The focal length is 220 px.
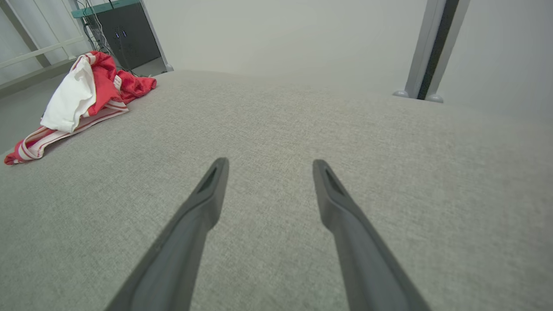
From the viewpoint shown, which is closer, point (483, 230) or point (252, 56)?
point (483, 230)

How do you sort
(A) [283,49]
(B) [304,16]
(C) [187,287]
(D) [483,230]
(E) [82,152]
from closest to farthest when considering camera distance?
(C) [187,287], (D) [483,230], (E) [82,152], (B) [304,16], (A) [283,49]

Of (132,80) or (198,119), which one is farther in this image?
(132,80)

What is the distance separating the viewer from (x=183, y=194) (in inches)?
7.46

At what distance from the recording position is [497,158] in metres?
0.186

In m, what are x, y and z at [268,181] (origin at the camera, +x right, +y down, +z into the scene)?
(-0.007, 0.022, 0.189)

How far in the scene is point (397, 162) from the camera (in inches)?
7.51

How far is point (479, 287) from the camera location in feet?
0.375

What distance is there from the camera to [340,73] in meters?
0.599

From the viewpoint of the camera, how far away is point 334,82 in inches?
24.38

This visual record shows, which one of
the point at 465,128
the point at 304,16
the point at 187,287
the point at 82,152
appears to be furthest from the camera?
the point at 304,16

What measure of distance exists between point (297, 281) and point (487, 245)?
4.74 inches

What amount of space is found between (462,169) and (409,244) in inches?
3.71

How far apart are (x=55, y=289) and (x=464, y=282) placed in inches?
10.47

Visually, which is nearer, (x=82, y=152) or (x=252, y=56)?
(x=82, y=152)

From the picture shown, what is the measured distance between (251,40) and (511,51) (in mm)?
641

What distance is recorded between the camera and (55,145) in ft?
0.968

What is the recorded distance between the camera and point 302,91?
13.28 inches

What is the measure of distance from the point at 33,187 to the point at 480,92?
0.789m

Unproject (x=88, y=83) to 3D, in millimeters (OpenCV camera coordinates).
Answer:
(-289, -111, 317)

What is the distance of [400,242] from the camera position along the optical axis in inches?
5.41

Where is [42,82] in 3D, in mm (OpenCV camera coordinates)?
(-2368, -736, 2023)

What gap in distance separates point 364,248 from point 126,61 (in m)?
2.222
